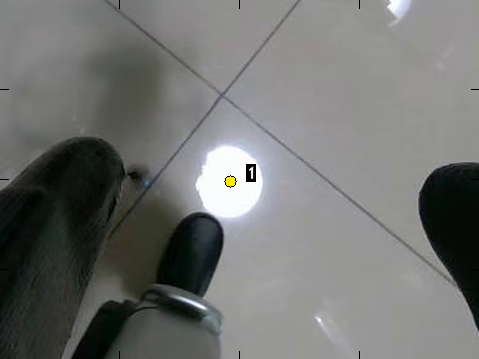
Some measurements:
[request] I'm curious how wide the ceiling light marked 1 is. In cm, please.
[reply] 8.7 centimeters
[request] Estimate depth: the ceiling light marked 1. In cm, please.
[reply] 66.2 centimeters
